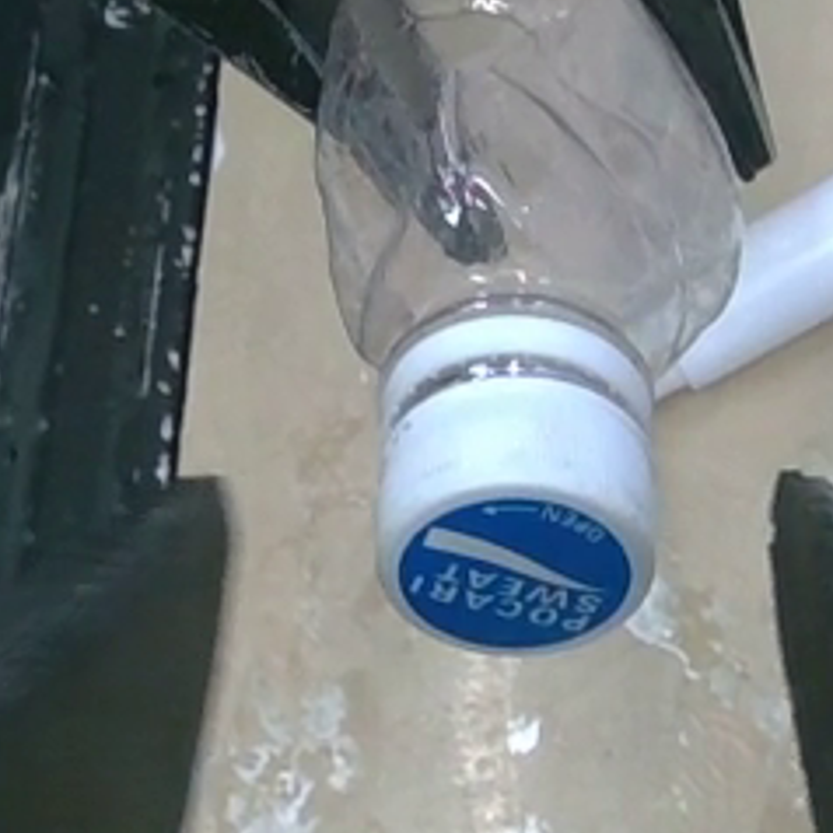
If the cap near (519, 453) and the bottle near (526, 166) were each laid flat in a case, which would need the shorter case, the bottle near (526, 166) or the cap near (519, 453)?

The cap

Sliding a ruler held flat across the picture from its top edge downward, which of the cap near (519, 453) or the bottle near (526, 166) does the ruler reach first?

The bottle

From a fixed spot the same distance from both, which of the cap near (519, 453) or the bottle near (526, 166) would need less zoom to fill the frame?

The bottle

